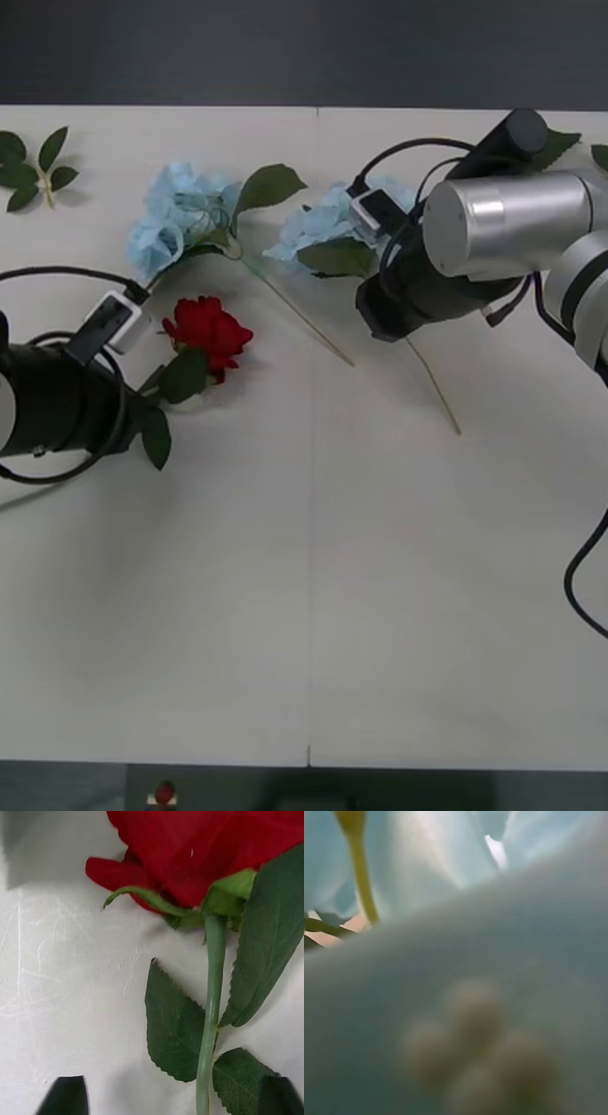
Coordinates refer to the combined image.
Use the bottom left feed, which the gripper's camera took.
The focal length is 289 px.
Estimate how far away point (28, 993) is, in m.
0.13
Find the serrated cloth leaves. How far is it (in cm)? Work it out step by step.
Position in the image: (176, 1023)
Edges: (146, 1020), (204, 1020)
Span in pixels = 204 − 146 = 58 px
Actual span ≈ 2.5 cm
Depth = focal length × actual span / span in pixels = 289 × 2.5 / 58 = 12.5 cm
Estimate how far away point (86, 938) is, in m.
0.14
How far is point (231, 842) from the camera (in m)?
0.08
